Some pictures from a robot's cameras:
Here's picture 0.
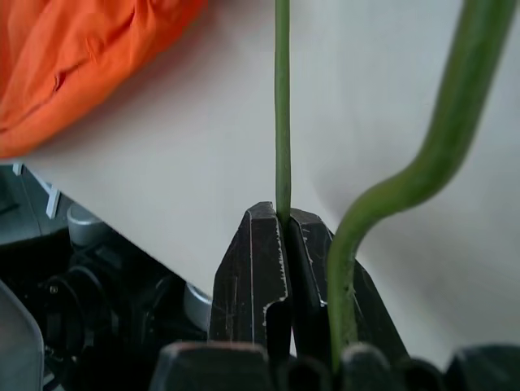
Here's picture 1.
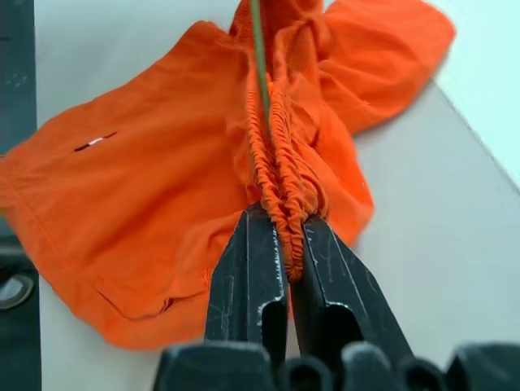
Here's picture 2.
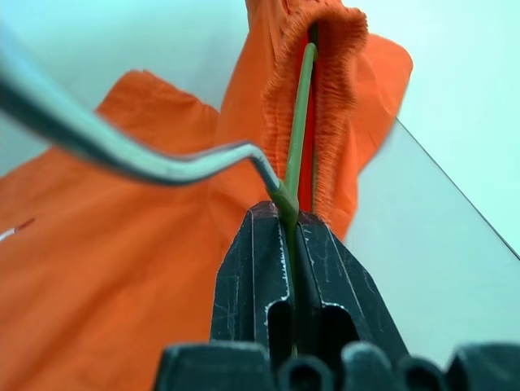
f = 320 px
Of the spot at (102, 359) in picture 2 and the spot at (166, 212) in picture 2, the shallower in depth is the spot at (102, 359) in picture 2.
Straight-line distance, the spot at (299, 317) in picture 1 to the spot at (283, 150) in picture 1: 0.042 m.
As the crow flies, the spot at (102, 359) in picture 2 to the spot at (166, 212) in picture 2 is 0.101 m.
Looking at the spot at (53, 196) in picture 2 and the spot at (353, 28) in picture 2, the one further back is the spot at (53, 196) in picture 2.
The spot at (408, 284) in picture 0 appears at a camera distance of 0.131 m.
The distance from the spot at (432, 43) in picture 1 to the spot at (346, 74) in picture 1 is 0.094 m.
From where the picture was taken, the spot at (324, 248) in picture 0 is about 0.067 m away.
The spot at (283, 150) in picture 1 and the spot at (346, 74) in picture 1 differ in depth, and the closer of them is the spot at (283, 150) in picture 1.
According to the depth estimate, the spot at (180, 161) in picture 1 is 0.226 m from the camera.
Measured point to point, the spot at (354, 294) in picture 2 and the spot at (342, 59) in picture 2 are 0.093 m apart.
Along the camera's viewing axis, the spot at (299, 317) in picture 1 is 0.069 m out.
